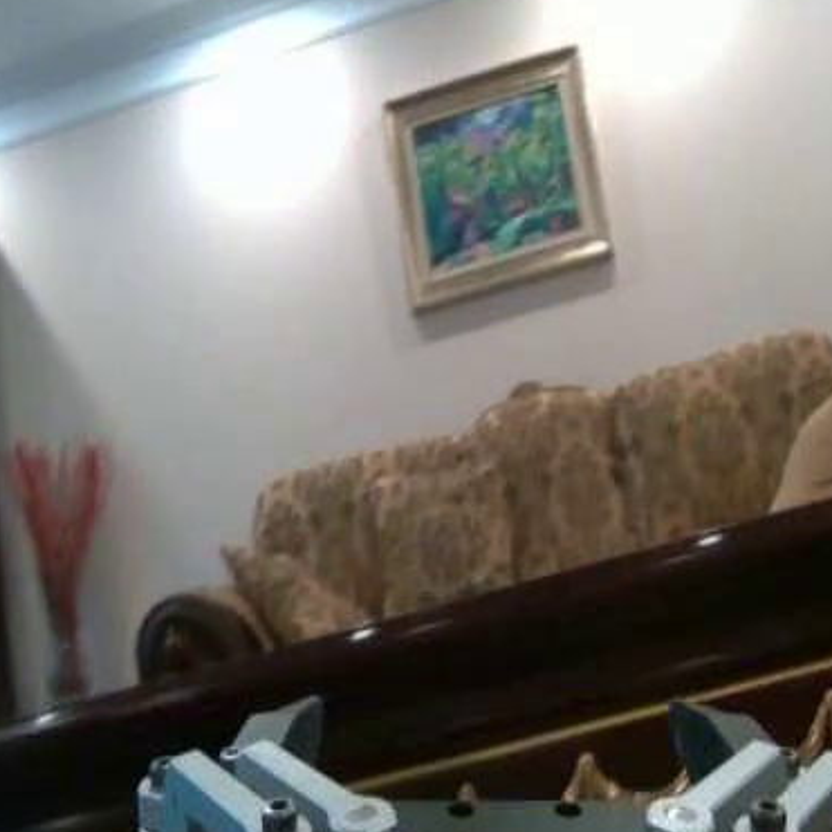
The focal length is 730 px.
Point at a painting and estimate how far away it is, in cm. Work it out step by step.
Location: (494, 160)
Opposite edges: (400, 196), (594, 162)
Span in pixels = √((594 − 400)² + (196 − 162)²) = 197 px
True span ≈ 76.1 cm
Depth = focal length × true span / span in pixels = 730 × 76.1 / 197 = 282.0 cm
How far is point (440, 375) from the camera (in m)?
2.80
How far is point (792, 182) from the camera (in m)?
2.73
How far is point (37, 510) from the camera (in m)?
2.70
